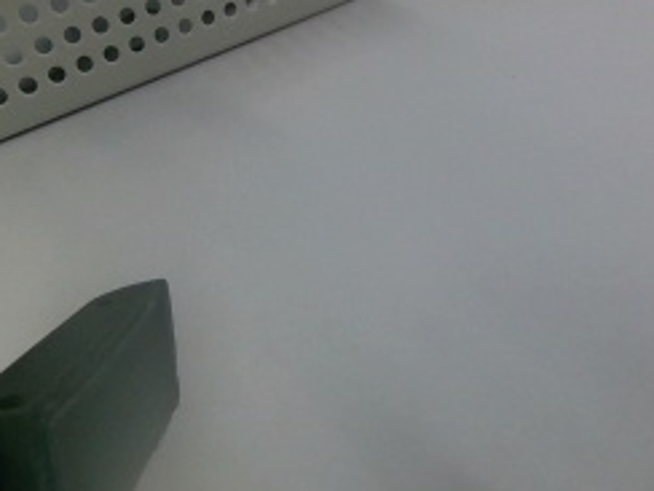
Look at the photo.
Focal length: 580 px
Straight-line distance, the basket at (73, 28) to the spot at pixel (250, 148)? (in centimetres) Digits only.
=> 11.4
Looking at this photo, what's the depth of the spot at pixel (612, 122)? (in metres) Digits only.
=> 0.263
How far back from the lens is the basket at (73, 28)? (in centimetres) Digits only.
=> 30.7
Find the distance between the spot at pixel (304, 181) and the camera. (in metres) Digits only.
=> 0.259
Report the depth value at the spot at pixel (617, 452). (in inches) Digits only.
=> 6.0
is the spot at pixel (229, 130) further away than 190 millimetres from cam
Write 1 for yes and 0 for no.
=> 1
